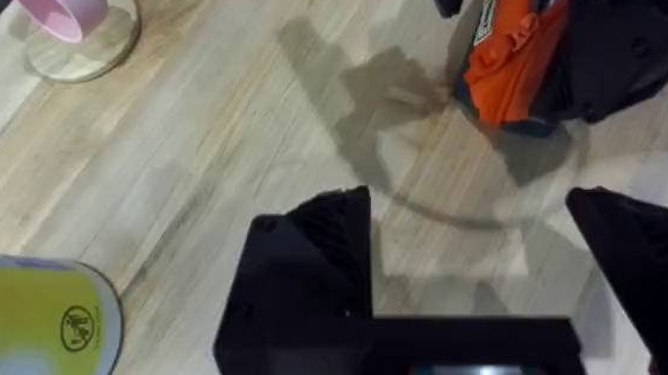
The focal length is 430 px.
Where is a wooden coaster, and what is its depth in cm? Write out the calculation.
Location: (68, 62)
Opposite edges: (39, 72), (136, 6)
Apparent span = √((136 − 39)² + (72 − 6)²) = 117 px
Physical span ≈ 9.8 cm
Distance = focal length × physical span / apparent span = 430 × 9.8 / 117 = 36.0 cm
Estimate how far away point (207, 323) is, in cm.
29.8
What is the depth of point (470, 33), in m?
0.34
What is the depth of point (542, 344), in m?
0.07
